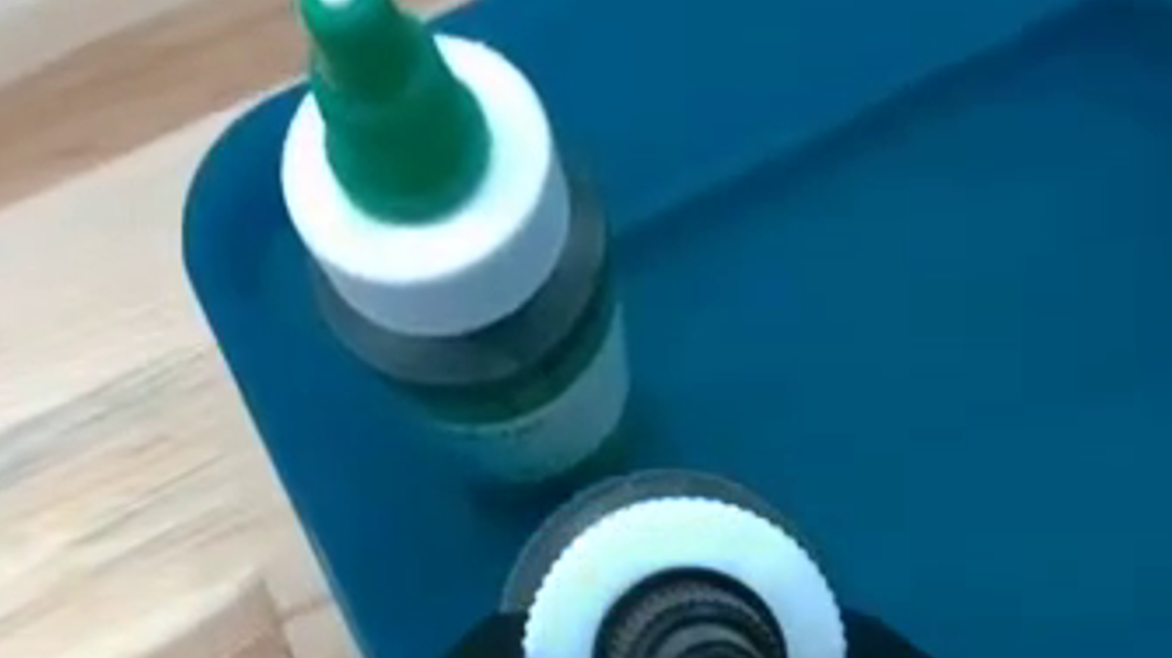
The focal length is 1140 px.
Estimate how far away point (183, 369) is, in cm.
21.4
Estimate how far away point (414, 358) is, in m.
0.122
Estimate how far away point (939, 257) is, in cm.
20.5
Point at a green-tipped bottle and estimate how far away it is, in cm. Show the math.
Location: (453, 232)
Edge pixels: (322, 286), (557, 161)
Size in the image = sqrt((557 - 322)**2 + (286 - 161)**2) = 266 px
Actual size ~ 2.6 cm
Distance = focal length * actual size / size in the image = 1140 * 2.6 / 266 = 11.1 cm
